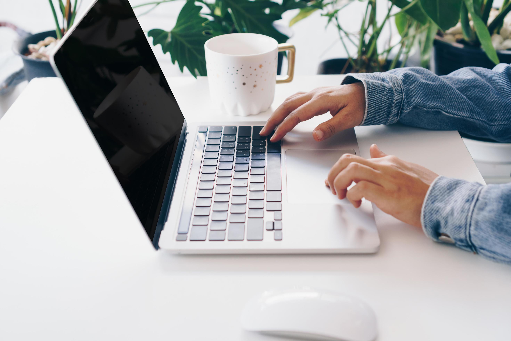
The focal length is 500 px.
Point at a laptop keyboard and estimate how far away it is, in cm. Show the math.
Location: (234, 187)
Edges: (226, 240), (244, 126)
Size in the image = sqrt((244 - 226)^2 + (240 - 126)^2) = 115 px
True size ≈ 25.3 cm
Depth = focal length * true size / size in the image = 500 * 25.3 / 115 = 110.0 cm
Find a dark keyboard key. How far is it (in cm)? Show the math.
Location: (273, 173)
Edges: (273, 190), (274, 154)
Size in the image = sqrt((274 - 273)^2 + (190 - 154)^2) = 36 px
True size ≈ 8.3 cm
Depth = focal length * true size / size in the image = 500 * 8.3 / 36 = 115.3 cm
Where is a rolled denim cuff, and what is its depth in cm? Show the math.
Location: (450, 210)
Edges: (448, 239), (452, 179)
Size in the image = sqrt((452 - 448)^2 + (239 - 179)^2) = 60 px
True size ≈ 11.6 cm
Depth = focal length * true size / size in the image = 500 * 11.6 / 60 = 96.7 cm
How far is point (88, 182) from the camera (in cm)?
115.8
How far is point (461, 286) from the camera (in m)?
0.91
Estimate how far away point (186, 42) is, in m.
1.56
